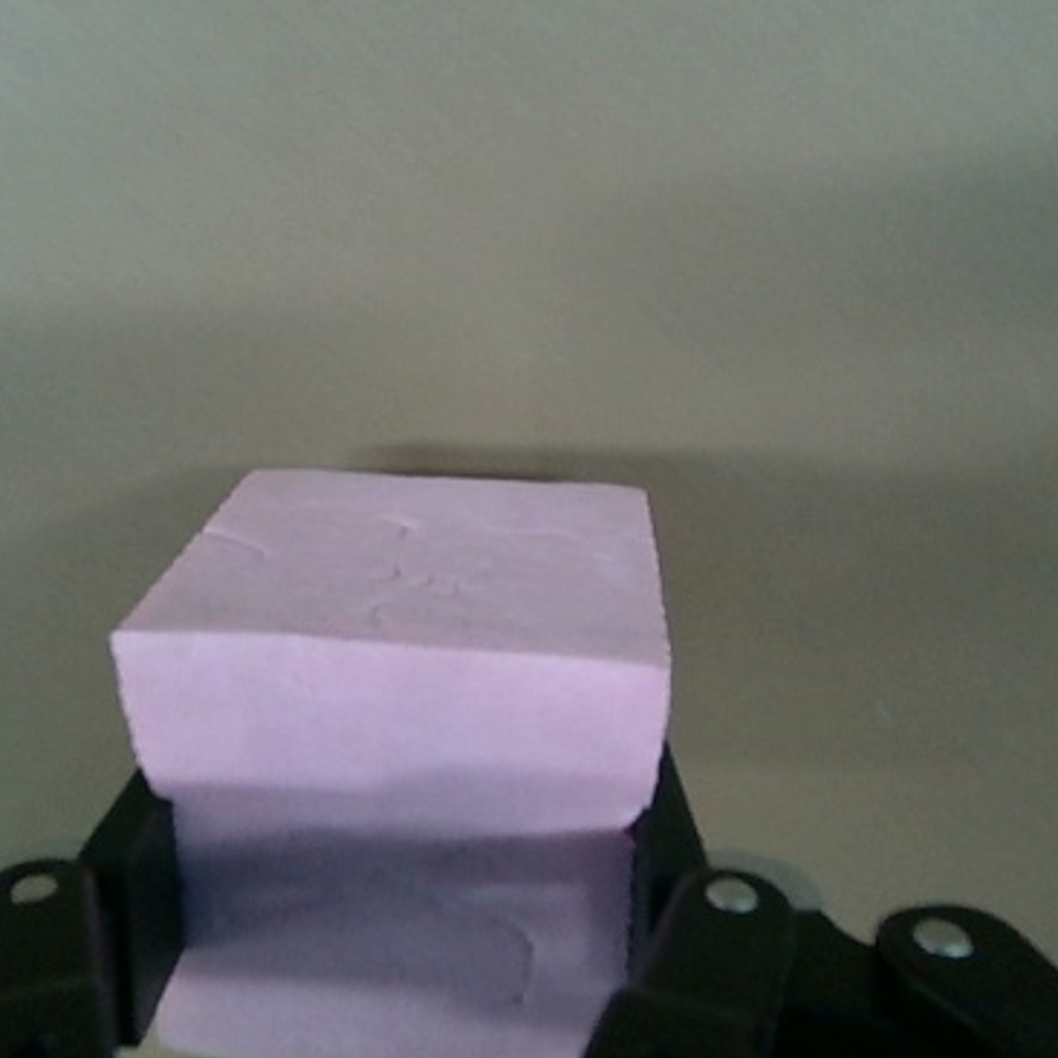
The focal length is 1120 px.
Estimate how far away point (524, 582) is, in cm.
14.0
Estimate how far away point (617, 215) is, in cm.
19.3
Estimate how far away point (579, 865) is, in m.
0.132
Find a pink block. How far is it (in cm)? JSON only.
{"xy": [394, 683], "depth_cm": 12.5}
